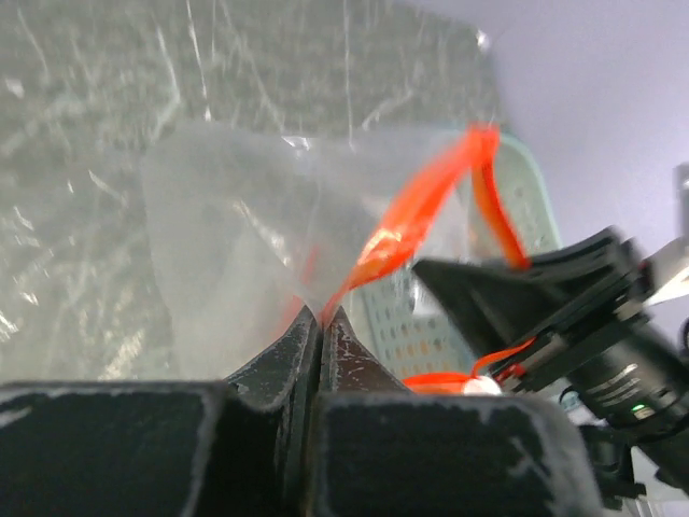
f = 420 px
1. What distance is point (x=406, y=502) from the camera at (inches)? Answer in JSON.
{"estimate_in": 1.3}
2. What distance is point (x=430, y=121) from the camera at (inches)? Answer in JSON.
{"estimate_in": 27.7}
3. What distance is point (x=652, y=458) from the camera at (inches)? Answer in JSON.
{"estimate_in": 9.1}
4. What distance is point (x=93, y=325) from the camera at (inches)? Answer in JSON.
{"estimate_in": 14.4}
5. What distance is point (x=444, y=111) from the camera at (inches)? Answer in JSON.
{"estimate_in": 28.9}
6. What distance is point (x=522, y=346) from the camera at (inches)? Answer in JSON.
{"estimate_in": 9.5}
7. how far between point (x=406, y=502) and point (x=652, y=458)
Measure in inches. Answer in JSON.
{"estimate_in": 10.7}
